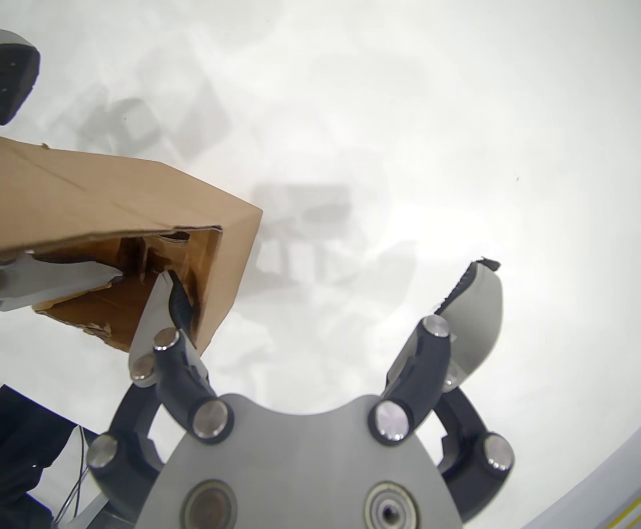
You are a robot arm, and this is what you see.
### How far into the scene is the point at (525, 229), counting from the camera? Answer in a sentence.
The estimated depth of the point at (525, 229) from the camera is 172 millimetres.

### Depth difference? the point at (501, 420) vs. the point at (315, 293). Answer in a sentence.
The difference in camera distance, the point at (501, 420) minus the point at (315, 293), is 37 millimetres.

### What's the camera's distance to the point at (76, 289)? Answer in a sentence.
The camera sees the point at (76, 289) at a depth of 103 millimetres.

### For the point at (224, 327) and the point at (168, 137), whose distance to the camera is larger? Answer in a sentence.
Between the point at (224, 327) and the point at (168, 137), the more distant from the lens is the point at (224, 327).

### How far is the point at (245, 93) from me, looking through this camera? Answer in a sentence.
From the look of it, the point at (245, 93) is 150 millimetres from the camera.

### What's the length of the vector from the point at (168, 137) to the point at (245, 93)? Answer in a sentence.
The segment joining the point at (168, 137) and the point at (245, 93) has a length of 59 millimetres.

